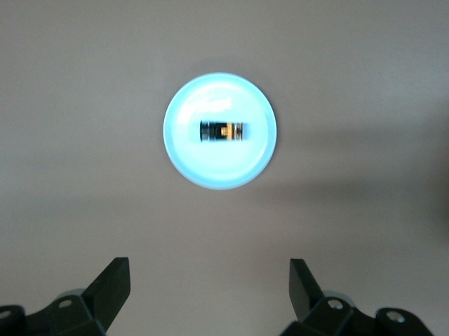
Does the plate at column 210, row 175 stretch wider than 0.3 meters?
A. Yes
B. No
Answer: B
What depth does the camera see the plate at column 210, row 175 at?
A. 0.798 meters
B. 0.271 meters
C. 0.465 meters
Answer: C
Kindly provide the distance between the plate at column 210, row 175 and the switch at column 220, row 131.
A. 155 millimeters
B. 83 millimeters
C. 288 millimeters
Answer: B
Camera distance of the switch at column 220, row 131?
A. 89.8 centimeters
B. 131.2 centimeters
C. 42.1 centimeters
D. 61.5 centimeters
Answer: C
